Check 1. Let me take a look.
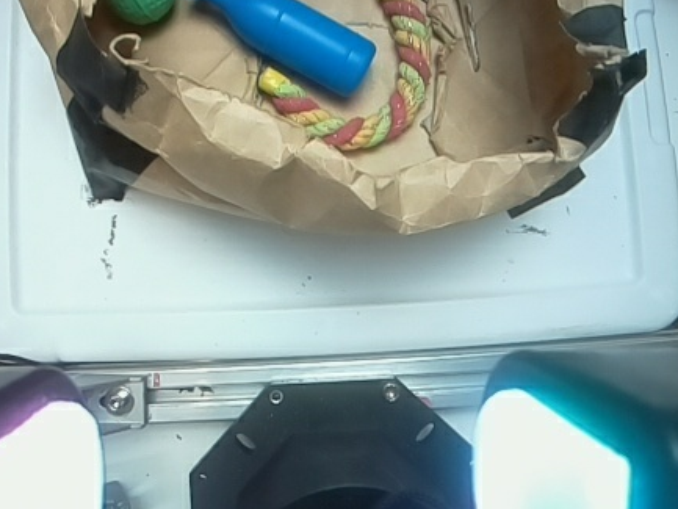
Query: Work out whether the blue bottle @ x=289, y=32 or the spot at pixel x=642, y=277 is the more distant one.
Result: The spot at pixel x=642, y=277.
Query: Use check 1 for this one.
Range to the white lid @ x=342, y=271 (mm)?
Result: ~300 millimeters.
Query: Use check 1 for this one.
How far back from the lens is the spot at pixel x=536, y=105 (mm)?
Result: ~289 millimeters.
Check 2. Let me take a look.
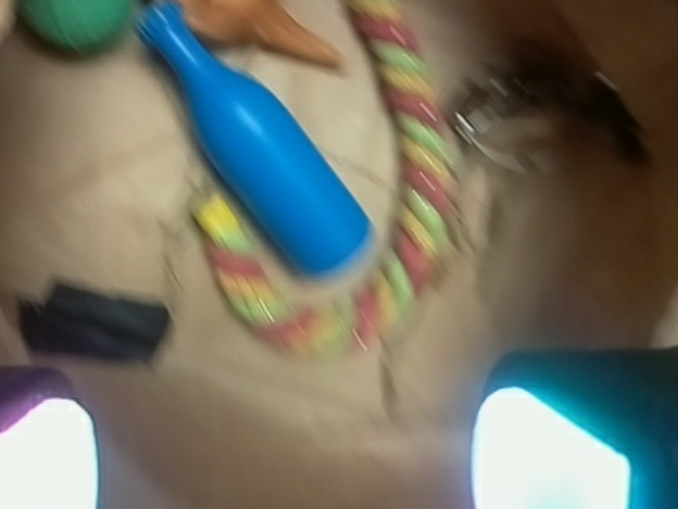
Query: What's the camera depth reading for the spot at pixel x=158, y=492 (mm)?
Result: ~198 millimeters.
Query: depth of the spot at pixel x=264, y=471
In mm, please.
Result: ~213 millimeters.
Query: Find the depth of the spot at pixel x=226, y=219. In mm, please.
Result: ~185 millimeters.
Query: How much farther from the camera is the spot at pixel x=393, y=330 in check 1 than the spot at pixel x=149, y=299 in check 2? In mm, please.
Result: 112 millimeters.
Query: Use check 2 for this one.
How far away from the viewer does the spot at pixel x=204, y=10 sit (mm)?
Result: ~168 millimeters.
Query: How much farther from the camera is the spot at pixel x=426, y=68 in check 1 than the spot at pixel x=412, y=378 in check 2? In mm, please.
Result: 59 millimeters.
